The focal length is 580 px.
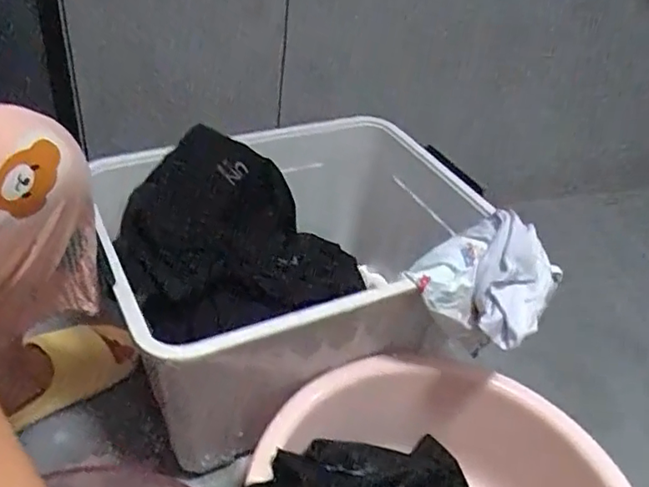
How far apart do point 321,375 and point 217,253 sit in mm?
218

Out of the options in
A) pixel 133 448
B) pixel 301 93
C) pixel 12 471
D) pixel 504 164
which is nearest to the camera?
pixel 12 471

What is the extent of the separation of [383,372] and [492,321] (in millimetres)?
160

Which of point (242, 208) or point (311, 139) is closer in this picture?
point (242, 208)

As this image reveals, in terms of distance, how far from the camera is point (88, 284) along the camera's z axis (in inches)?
22.24

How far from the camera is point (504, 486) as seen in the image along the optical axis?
0.748 m

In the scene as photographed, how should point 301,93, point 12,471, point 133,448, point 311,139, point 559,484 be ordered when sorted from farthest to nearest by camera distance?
point 301,93, point 311,139, point 133,448, point 559,484, point 12,471

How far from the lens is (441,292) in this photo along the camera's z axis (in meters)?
0.605

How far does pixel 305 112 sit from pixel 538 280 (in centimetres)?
59.4

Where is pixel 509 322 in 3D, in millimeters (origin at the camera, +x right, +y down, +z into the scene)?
(186, 79, 597)

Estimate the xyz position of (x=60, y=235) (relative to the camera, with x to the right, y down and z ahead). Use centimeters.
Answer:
(-22.4, -0.7, 49.1)

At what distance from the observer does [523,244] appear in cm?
61.5

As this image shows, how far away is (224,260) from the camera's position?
2.546 feet

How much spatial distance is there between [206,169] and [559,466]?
54.4cm

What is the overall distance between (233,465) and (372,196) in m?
0.433

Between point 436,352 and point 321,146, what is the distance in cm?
34.9

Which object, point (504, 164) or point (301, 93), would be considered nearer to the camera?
point (301, 93)

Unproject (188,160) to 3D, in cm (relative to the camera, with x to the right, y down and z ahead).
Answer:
(-17.5, -10.6, 74.6)

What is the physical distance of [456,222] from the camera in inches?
30.13

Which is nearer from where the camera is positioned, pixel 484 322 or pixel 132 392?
pixel 484 322

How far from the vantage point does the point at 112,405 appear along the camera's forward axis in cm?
74.4

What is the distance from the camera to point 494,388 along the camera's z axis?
0.711m

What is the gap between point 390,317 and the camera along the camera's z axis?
67.7cm
